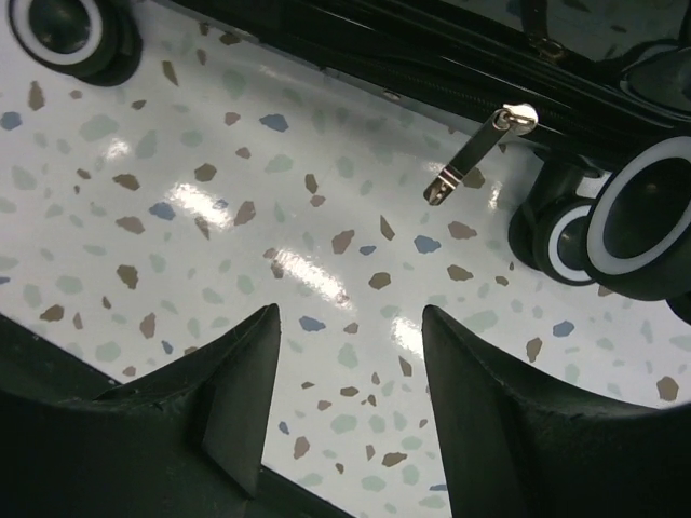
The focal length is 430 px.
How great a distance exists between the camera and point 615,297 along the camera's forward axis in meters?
0.307

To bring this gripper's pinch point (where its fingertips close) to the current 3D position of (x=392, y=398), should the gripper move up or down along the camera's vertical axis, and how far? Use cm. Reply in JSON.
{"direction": "down", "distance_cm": 8.5}

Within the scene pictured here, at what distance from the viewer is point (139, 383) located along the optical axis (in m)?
0.082

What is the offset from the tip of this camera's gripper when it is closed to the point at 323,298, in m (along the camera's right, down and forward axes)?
(-0.021, 0.006, 0.164)

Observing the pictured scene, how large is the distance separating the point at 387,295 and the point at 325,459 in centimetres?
14.4

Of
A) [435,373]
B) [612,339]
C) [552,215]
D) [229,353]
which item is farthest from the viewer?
[612,339]

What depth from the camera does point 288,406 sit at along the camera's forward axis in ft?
1.085

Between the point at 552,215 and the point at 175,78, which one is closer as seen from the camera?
the point at 552,215

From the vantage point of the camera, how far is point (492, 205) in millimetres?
297

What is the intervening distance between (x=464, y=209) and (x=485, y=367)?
0.223 metres

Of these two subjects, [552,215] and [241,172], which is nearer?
[552,215]

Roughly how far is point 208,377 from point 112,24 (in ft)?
0.831

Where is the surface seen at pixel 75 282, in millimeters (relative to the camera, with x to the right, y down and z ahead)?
(-210, 12, 316)

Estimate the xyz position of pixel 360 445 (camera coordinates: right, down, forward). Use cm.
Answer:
(0.5, 14.2, 33.5)

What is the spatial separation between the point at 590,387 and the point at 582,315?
5.9 centimetres

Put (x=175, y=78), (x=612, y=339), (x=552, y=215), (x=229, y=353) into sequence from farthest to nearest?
1. (x=612, y=339)
2. (x=175, y=78)
3. (x=552, y=215)
4. (x=229, y=353)

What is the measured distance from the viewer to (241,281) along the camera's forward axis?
0.312m

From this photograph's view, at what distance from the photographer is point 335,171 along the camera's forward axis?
29.5 cm

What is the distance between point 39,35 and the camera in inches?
9.13

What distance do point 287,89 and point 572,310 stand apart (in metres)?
0.257

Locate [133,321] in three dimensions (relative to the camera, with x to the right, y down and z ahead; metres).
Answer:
(-0.168, 0.042, 0.321)

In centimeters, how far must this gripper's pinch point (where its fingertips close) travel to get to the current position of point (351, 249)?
15.9

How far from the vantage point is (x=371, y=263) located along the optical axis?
307 mm

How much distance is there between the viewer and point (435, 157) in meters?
0.292

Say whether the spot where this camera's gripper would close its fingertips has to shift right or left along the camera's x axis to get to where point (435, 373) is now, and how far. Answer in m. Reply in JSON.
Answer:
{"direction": "right", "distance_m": 0.026}

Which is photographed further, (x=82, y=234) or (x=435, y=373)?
(x=82, y=234)
